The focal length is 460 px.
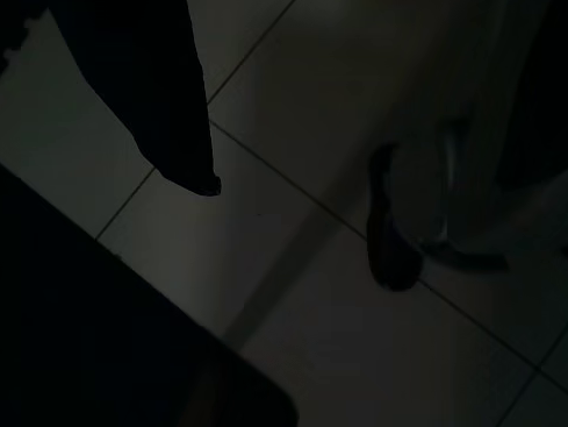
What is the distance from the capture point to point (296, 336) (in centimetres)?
64.5

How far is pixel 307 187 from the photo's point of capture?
2.212ft

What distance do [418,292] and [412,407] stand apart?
0.16 metres

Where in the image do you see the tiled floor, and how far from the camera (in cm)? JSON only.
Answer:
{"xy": [387, 396], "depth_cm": 61.5}

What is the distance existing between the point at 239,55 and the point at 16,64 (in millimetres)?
364

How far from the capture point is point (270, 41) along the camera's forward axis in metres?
0.72

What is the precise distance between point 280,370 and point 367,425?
0.465 ft

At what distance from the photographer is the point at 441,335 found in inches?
24.21

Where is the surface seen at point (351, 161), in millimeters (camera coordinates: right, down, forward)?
(98, -75, 671)

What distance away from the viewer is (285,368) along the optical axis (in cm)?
64.1

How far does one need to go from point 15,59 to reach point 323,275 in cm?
60.1

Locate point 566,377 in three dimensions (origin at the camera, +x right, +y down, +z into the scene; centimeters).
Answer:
(38.1, 22.1, 58.4)

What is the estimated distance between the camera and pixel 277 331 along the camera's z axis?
0.65 metres

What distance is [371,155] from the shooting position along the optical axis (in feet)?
2.19

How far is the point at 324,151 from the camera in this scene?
67.9cm
